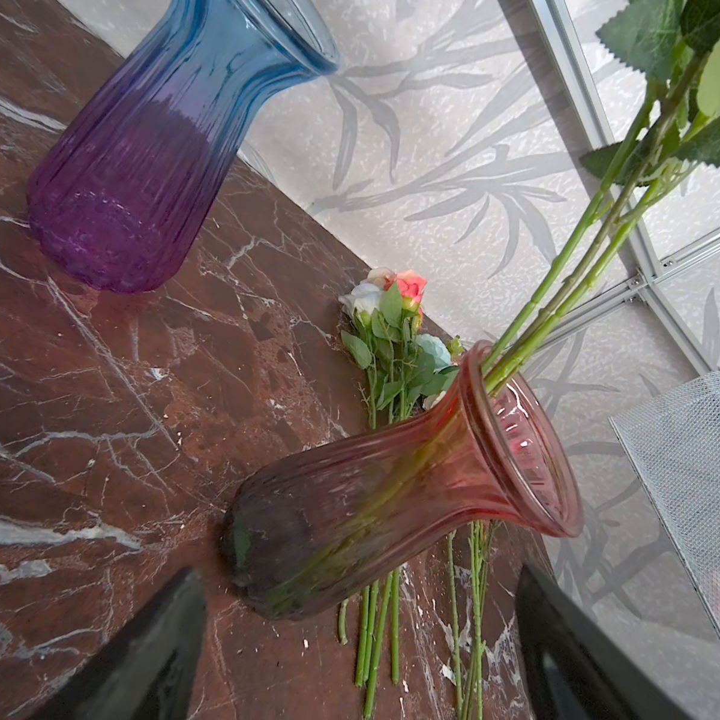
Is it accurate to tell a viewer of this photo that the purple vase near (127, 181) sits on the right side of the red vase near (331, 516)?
no
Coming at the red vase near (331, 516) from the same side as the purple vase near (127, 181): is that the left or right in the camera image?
left
